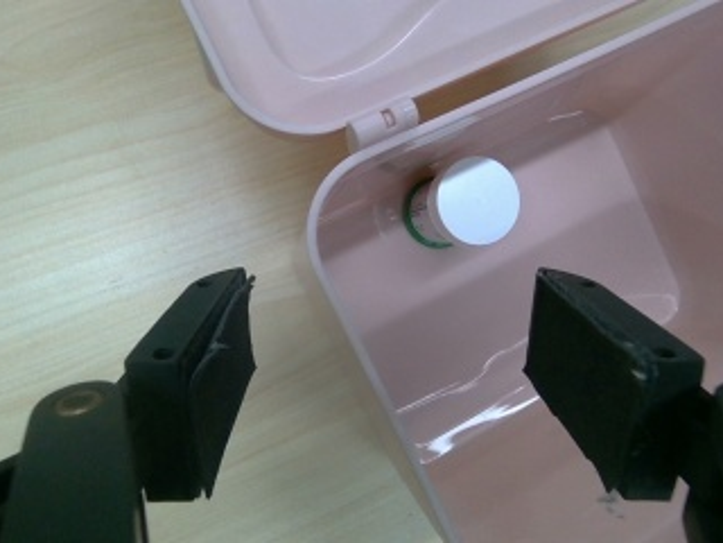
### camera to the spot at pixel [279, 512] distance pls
10.1 in

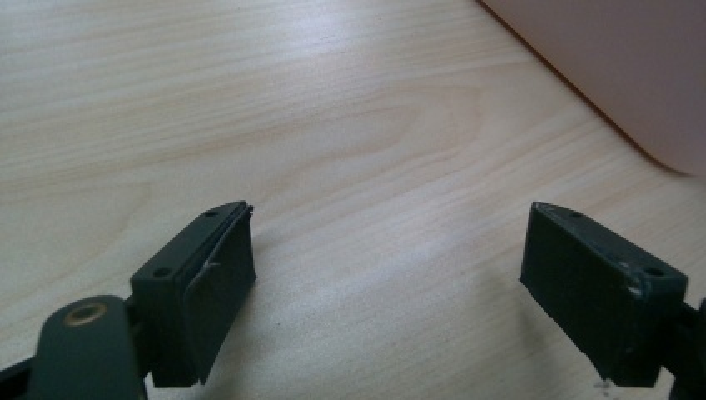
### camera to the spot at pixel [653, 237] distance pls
4.7 in

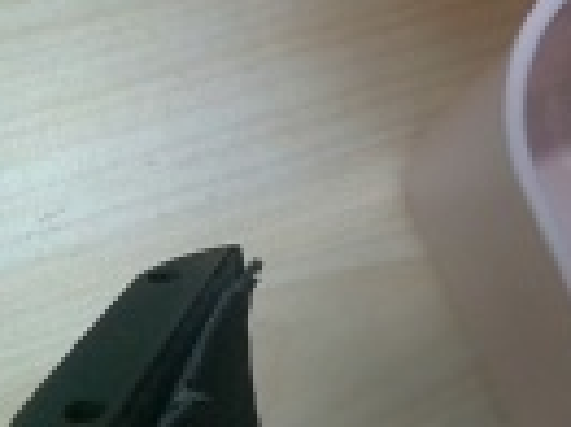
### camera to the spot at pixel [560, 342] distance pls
5.7 in

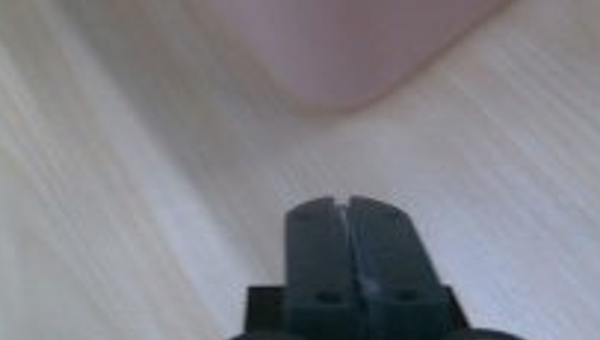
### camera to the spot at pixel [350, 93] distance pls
7.0 in

